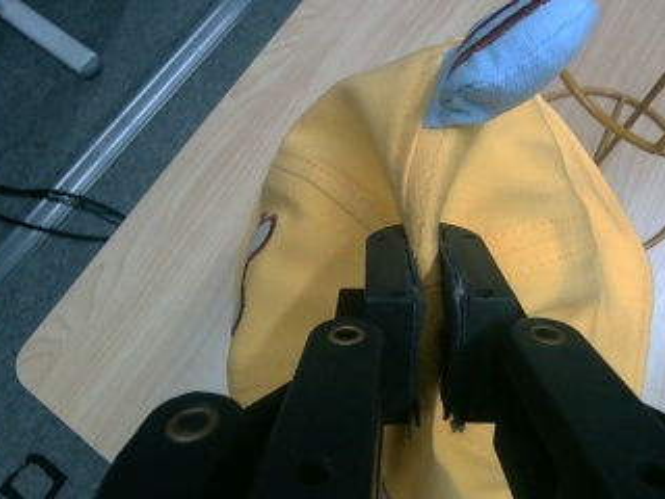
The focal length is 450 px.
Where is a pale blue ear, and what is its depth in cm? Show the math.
Location: (516, 48)
Edges: (477, 28), (535, 92)
Size in the image = sqrt((535 - 477)**2 + (92 - 28)**2) = 86 px
Real size ~ 1.9 cm
Distance from the camera = focal length * real size / size in the image = 450 * 1.9 / 86 = 9.9 cm
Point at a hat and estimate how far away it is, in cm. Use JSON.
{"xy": [412, 150], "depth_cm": 11.4}
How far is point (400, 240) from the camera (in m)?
0.106
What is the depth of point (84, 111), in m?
1.192
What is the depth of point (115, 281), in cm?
40.3
